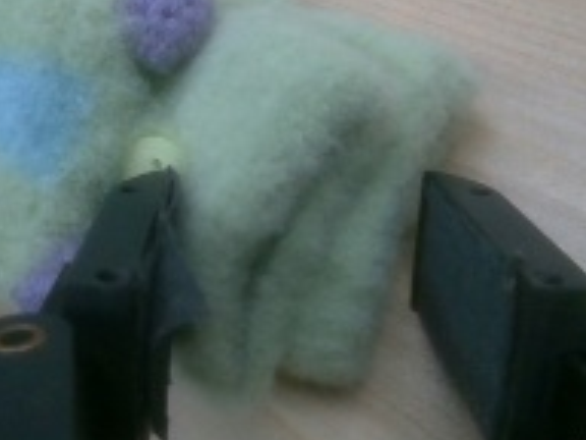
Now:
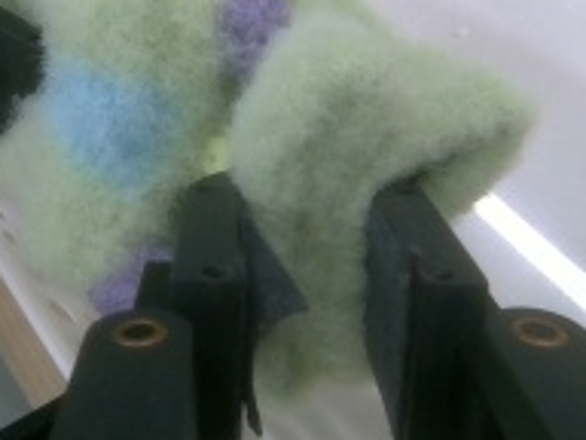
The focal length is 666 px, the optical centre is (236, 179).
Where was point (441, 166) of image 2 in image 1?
moved
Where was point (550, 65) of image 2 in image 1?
out of view
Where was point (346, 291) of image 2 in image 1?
moved
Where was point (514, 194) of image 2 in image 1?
out of view
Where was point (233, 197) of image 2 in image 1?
on the gripper
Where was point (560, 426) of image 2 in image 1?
on the gripper
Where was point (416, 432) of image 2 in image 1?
on the gripper
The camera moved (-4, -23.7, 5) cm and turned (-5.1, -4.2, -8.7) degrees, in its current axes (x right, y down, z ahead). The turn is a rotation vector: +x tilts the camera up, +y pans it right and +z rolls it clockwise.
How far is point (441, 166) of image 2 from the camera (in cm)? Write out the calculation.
Same point in image 1: it moved, so can't triangulate
Depth by eye ≈ 9.3 cm
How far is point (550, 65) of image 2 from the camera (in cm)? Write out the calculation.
Same point in image 1: out of view, so can't triangulate
Depth by eye ≈ 19.2 cm
